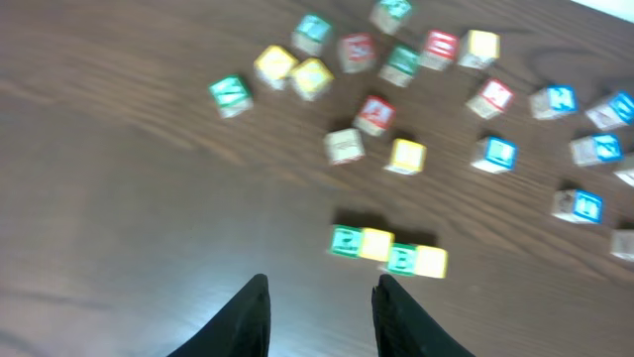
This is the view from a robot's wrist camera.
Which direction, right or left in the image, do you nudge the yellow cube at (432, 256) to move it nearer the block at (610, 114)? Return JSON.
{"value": "right"}
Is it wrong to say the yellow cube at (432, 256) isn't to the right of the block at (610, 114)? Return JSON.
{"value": "no"}
